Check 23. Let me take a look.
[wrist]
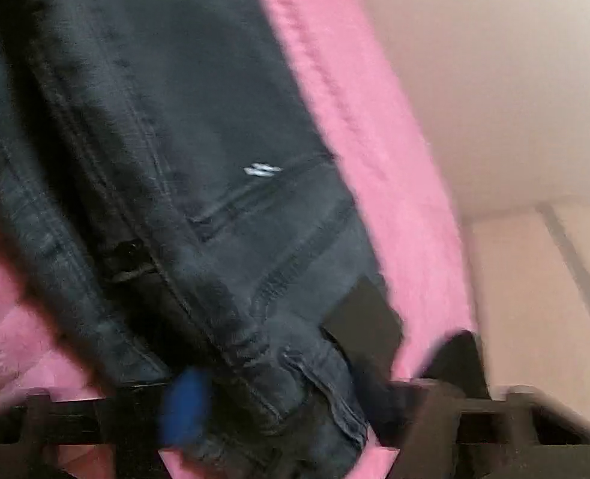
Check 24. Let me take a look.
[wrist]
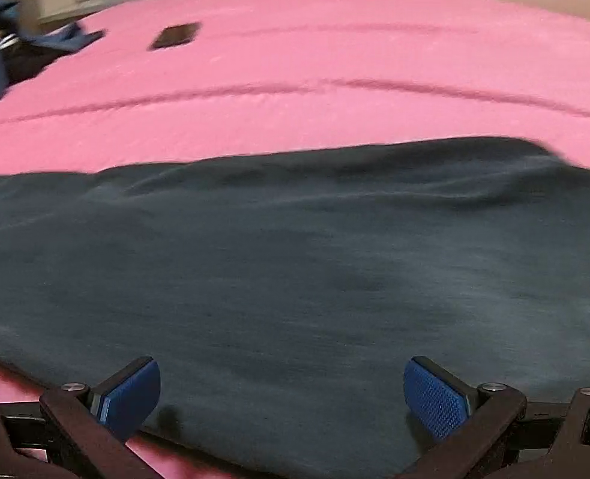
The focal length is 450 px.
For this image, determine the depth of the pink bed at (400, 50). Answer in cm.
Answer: 57.4cm
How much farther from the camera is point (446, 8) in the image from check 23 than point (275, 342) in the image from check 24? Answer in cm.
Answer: 96.9cm
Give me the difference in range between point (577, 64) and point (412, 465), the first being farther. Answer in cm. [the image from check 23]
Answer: 105.1cm
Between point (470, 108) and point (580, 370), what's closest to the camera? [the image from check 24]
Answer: point (580, 370)
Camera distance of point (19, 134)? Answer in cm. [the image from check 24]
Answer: 44.7cm
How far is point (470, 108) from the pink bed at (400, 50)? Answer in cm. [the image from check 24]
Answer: 21.8cm
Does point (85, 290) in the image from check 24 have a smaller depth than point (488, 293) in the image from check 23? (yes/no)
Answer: yes
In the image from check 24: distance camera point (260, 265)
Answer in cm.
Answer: 24.3cm
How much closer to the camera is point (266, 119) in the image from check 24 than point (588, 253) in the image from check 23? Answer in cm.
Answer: 72.5cm
